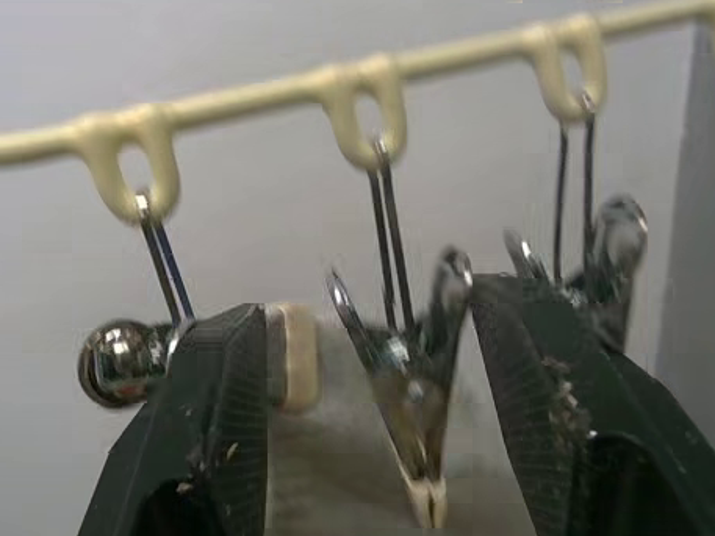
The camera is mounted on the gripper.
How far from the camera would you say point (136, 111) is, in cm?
Around 10.8 centimetres.
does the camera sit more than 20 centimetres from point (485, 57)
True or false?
False.
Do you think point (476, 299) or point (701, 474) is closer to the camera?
Point (701, 474).
